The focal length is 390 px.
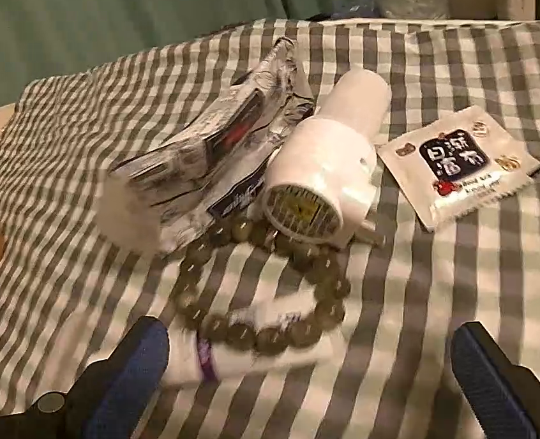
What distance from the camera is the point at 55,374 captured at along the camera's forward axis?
179mm

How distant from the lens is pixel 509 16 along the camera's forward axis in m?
1.09

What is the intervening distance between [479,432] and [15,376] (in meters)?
0.24

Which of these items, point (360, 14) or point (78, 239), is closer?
point (78, 239)

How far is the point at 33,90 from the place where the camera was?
0.44 m

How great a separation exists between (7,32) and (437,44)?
1.03 meters

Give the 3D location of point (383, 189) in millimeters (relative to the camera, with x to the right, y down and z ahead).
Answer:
(52, -14, 177)

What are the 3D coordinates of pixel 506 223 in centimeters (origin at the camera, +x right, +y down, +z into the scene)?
(9.7, 0.2, 14.1)

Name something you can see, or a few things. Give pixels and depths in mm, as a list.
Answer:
- cream tube [258,367]: 144 mm

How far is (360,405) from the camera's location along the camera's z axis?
12.3 centimetres

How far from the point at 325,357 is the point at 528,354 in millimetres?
75

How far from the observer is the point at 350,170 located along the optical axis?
0.15m

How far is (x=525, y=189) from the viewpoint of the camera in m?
0.15

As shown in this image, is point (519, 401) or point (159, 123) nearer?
point (519, 401)

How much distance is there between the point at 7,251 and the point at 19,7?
0.88 meters

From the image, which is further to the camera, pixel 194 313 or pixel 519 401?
pixel 194 313

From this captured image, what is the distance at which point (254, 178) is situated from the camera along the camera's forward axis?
0.663 feet

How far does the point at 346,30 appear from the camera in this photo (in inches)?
9.68
